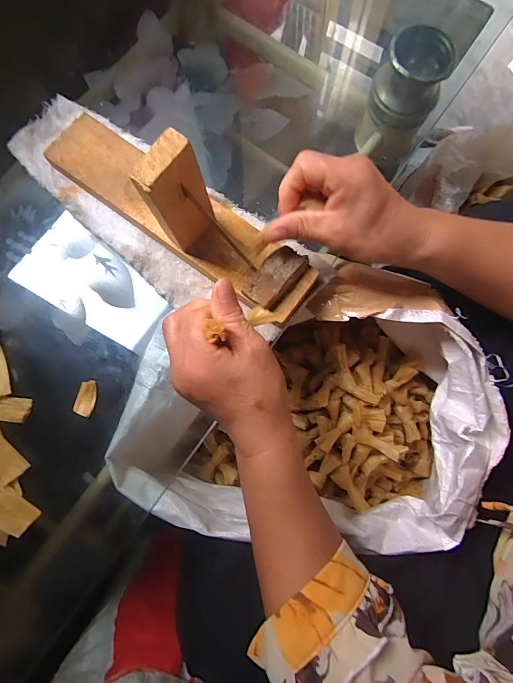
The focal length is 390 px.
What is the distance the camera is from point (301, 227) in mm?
297

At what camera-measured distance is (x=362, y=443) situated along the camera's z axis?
42.8cm

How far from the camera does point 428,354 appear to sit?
452mm

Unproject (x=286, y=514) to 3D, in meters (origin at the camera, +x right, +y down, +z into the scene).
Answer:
(0.021, 0.119, 0.264)

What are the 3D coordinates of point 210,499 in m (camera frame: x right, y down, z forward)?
(-0.052, 0.177, 0.430)

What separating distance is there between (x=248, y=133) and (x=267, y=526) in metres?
0.363

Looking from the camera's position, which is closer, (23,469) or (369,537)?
(23,469)

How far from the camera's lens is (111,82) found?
40.2 cm

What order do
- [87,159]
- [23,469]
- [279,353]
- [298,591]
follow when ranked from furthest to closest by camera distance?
[279,353], [87,159], [23,469], [298,591]

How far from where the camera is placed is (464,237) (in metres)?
0.296

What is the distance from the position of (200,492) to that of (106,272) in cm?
26.4

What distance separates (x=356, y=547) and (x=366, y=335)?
0.234m

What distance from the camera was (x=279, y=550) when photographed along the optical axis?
0.263 meters

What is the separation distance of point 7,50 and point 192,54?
0.619 ft

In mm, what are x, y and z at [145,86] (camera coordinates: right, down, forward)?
(-116, -266, 401)

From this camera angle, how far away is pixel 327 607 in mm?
252

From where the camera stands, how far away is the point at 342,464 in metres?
0.430

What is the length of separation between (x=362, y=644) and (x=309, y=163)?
32.0 cm

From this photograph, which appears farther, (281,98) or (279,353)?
(279,353)

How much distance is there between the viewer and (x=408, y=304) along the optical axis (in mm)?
352

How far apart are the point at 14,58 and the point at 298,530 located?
523 millimetres

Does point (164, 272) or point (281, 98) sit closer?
point (164, 272)

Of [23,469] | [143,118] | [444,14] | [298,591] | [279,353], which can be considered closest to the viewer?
[298,591]
